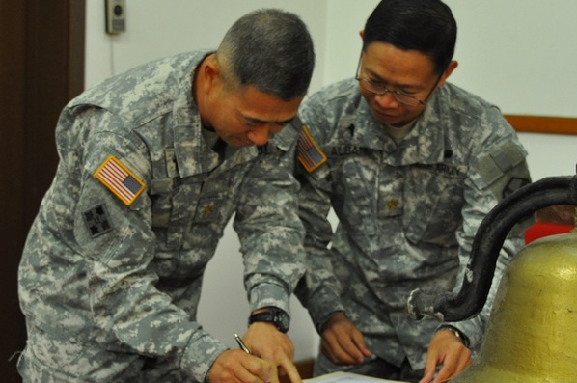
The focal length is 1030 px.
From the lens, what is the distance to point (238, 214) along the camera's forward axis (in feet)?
6.66

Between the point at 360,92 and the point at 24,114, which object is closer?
the point at 360,92

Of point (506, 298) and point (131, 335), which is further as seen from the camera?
point (131, 335)

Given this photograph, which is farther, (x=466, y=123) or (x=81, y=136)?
(x=466, y=123)

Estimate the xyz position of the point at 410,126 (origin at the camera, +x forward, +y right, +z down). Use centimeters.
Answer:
(216, 26, -14)

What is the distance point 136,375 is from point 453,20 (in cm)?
93

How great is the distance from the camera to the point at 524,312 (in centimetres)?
116

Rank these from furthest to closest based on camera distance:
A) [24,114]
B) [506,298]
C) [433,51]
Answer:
1. [24,114]
2. [433,51]
3. [506,298]

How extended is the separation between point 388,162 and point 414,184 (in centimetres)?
8

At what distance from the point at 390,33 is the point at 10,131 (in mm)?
1809

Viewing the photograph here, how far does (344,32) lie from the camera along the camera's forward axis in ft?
14.5

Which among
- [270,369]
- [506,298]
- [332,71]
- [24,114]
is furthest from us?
[332,71]

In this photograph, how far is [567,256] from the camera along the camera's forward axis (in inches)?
44.8

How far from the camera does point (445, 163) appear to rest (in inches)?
84.7

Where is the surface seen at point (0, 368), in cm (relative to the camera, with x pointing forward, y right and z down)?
(343, -96, 59)

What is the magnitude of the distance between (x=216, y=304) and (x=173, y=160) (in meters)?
2.09

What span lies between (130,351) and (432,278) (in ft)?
2.23

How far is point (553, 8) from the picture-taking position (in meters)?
3.87

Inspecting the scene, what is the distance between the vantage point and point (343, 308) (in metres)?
2.16

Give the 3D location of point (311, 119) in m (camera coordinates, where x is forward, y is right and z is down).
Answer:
(2.23, 0.05, -0.16)

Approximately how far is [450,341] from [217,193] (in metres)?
0.50

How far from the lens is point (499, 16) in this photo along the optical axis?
400cm

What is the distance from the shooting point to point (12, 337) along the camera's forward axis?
343 centimetres
